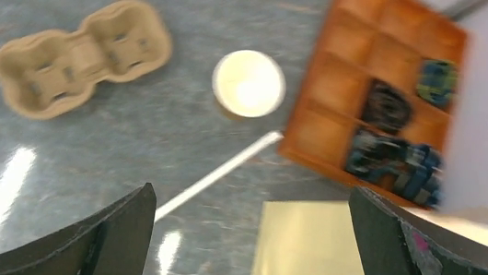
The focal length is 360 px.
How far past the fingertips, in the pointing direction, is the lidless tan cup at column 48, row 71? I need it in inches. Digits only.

12

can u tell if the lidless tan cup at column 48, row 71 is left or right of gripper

left

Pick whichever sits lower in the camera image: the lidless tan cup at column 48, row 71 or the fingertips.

the fingertips

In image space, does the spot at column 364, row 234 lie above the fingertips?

no

